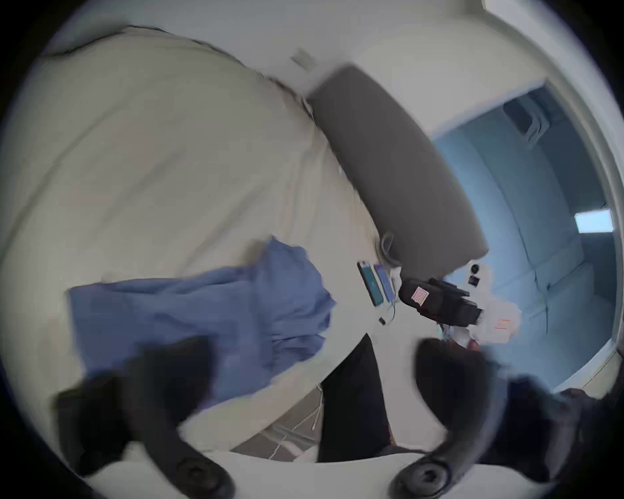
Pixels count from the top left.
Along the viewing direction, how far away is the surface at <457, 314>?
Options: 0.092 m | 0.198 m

0.198 m

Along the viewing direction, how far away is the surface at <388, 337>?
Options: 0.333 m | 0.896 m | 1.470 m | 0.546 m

0.546 m

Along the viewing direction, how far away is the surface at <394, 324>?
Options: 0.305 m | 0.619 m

0.619 m

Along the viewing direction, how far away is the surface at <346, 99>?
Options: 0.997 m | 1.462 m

0.997 m

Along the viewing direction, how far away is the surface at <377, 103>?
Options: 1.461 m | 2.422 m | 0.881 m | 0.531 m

0.881 m

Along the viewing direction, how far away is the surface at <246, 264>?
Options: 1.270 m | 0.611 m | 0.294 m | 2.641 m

0.294 m

